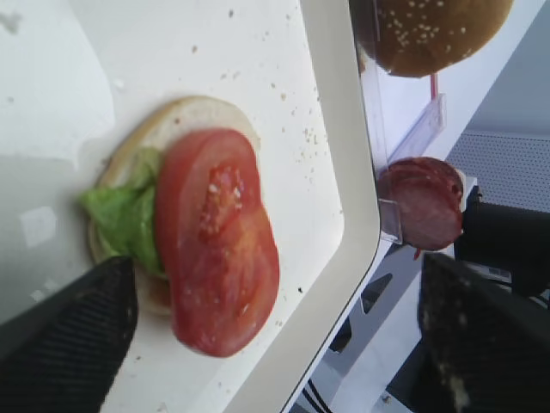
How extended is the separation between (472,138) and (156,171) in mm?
1818

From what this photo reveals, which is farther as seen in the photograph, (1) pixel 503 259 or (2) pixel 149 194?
(1) pixel 503 259

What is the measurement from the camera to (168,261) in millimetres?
143

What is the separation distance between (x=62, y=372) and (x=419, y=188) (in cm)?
25.2

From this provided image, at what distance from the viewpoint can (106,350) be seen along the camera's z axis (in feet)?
0.294

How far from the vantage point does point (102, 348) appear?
0.088 m

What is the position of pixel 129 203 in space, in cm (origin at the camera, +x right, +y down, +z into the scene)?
(-4.8, 0.6, 13.9)

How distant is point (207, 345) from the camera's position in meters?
0.156

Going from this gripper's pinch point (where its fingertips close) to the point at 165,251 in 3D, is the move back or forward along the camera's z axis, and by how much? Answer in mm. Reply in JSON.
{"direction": "forward", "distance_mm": 21}

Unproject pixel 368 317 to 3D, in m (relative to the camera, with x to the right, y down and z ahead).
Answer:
(0.107, 0.152, 0.492)

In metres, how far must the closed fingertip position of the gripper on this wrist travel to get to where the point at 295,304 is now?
0.154

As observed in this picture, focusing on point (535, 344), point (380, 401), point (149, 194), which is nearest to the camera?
point (535, 344)

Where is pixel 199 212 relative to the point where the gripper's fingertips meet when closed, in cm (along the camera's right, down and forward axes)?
(-2.8, -1.9, 2.7)

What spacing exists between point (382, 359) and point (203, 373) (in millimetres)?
377

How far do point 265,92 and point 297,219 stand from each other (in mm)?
82

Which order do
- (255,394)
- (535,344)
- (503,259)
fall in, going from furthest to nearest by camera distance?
(503,259), (255,394), (535,344)

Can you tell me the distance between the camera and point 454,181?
0.298m

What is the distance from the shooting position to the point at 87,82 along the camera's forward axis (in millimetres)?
140

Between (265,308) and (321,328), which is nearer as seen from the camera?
(265,308)

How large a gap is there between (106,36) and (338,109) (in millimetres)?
143

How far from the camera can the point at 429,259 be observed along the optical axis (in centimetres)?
10.9

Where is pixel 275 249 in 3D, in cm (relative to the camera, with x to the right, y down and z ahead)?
(0.0, 2.9, 19.4)

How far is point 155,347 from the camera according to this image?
18.1 centimetres

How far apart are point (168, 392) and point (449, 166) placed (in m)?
0.231

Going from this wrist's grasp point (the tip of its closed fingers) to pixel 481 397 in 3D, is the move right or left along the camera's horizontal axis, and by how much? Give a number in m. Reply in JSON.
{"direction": "right", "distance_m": 0.036}

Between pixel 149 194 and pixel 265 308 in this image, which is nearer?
pixel 149 194

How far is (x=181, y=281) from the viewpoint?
145 millimetres
